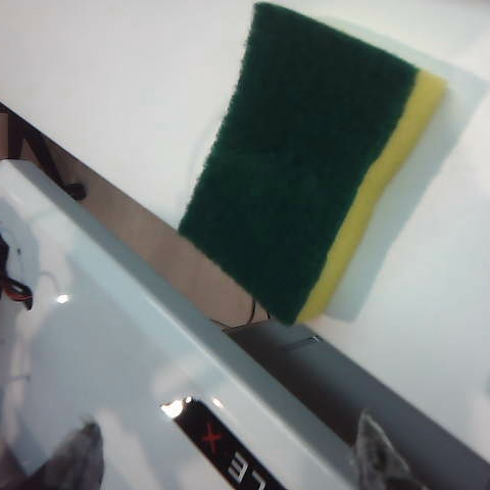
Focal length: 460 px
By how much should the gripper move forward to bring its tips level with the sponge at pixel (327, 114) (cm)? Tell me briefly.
9.8 cm or so.
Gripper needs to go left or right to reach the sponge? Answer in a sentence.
I'd say right.
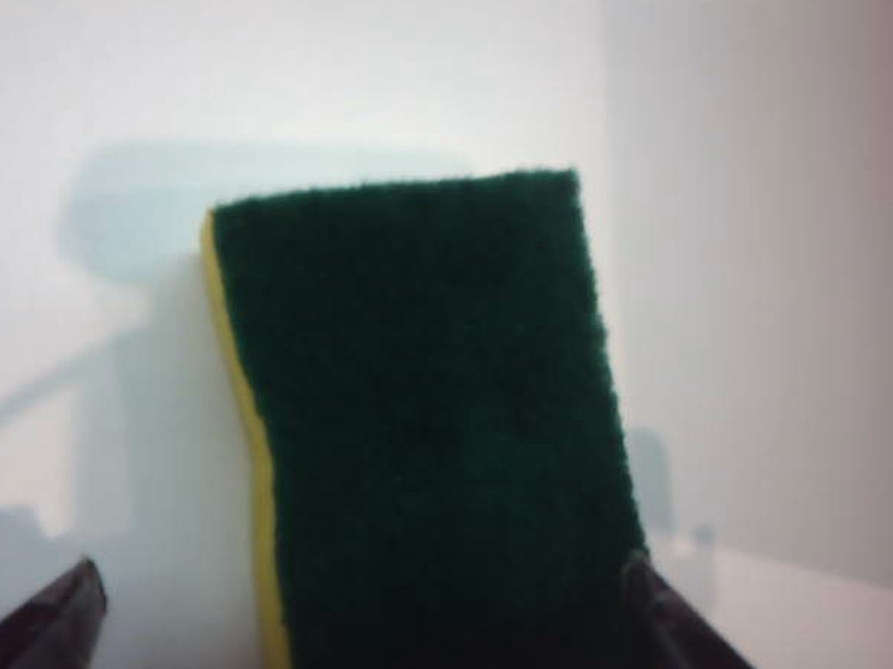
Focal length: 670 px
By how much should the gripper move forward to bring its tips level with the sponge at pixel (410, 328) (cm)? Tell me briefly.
3.5 cm or so.
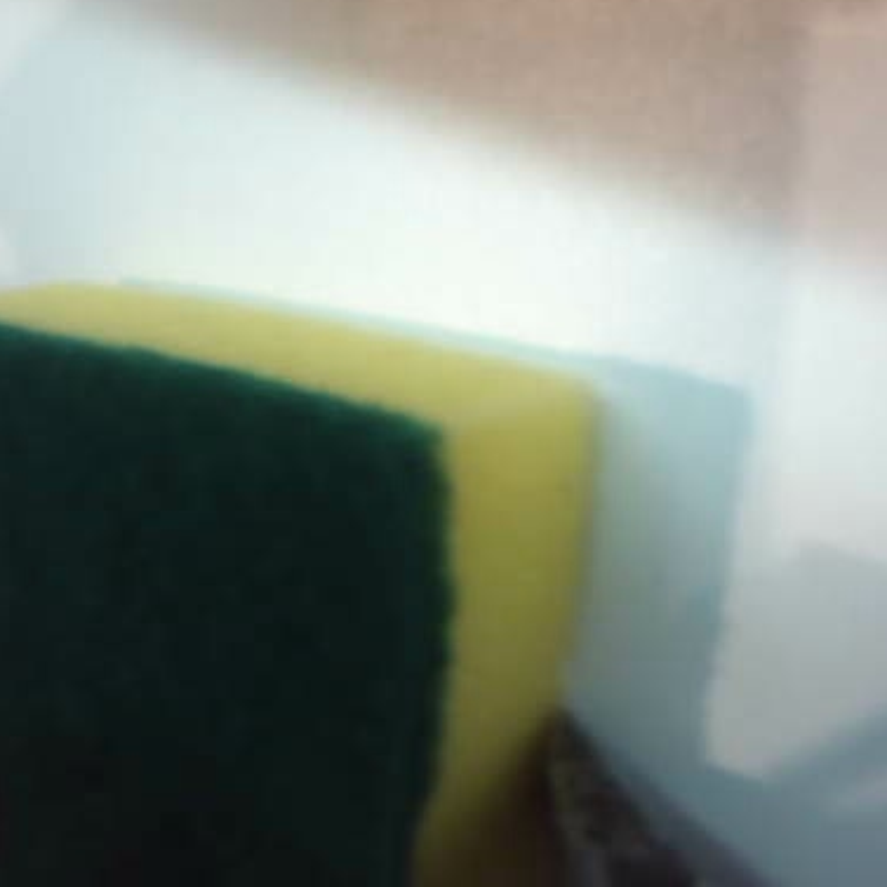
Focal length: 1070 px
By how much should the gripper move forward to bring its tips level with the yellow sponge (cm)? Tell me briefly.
0.6 cm or so.
